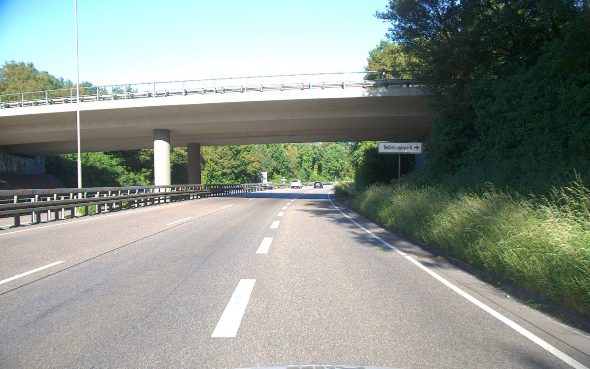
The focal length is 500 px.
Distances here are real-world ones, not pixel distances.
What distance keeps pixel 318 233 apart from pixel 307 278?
6882 millimetres

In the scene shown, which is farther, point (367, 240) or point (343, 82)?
point (343, 82)

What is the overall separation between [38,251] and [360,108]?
25308 millimetres

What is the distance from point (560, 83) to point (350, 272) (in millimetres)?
11399

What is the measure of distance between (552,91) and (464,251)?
908 centimetres

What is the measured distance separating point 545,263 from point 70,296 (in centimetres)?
645

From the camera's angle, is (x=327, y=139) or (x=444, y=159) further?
(x=327, y=139)

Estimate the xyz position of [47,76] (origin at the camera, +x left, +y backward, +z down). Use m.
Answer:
(39.81, -78.34, -15.83)

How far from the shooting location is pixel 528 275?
7.14 metres

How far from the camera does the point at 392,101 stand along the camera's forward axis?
105ft

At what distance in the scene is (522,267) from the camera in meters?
7.23

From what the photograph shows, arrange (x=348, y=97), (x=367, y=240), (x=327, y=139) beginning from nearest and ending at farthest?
1. (x=367, y=240)
2. (x=348, y=97)
3. (x=327, y=139)

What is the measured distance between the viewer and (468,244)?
982 cm

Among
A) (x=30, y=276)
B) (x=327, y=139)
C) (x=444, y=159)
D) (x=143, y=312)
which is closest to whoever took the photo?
(x=143, y=312)

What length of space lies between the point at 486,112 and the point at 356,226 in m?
8.10

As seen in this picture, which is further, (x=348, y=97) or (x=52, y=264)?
(x=348, y=97)

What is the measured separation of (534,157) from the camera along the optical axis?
50.8 feet

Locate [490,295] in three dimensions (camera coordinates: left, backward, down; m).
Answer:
(-2.73, -7.08, 1.55)

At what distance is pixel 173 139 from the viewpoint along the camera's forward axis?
45.5 meters

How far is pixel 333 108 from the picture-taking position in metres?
33.2

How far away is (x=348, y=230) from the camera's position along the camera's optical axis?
16.4 meters

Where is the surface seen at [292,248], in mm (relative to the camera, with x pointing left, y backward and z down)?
(172, -11627, 1501)

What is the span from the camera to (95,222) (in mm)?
17660
